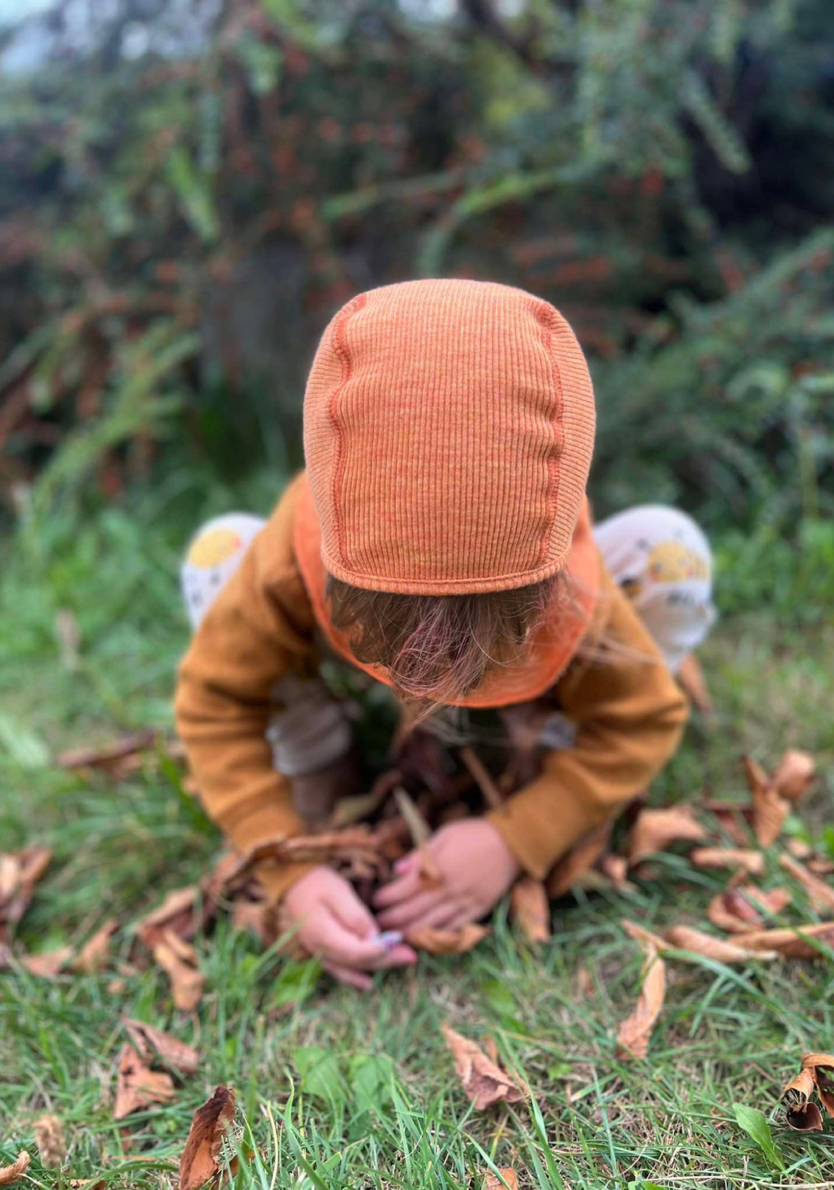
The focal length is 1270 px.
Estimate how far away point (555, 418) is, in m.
0.68
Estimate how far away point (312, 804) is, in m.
0.97
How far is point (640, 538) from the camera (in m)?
0.93
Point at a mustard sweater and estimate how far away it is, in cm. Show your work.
Location: (282, 641)
Edge pixels: (179, 684), (676, 741)
Apparent span = √((676 - 179)² + (741 - 684)²) = 500 px
True span ≈ 33.9 cm
Depth = focal length × true span / apparent span = 1270 × 33.9 / 500 = 86.1 cm
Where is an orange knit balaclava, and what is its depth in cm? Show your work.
Location: (447, 438)
Edge pixels: (433, 593), (461, 281)
Apparent span = √((461 - 433)² + (593 - 281)²) = 313 px
True span ≈ 16.5 cm
Depth = focal length × true span / apparent span = 1270 × 16.5 / 313 = 66.9 cm
